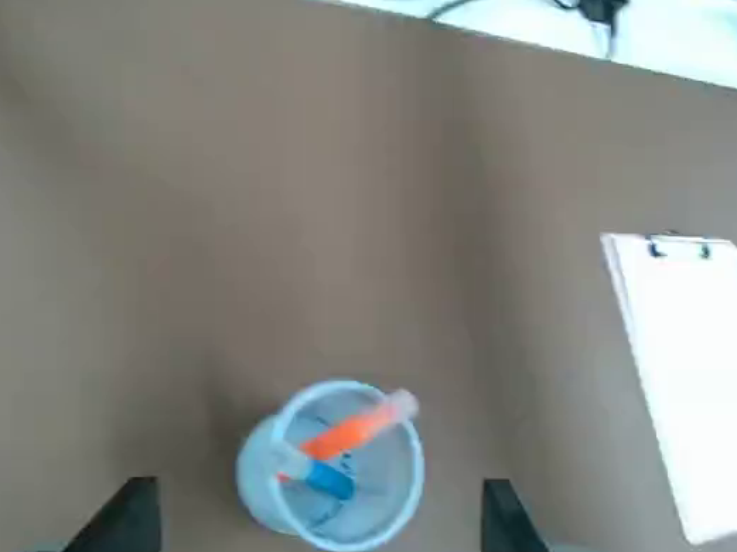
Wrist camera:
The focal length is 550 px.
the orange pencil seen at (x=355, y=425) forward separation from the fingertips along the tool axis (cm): 13.1
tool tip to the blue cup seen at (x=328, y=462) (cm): 16.9
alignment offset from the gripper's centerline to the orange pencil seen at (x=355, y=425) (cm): right by 0.7, down by 2.7
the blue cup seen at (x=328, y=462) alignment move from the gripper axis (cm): left by 0.9, down by 5.9
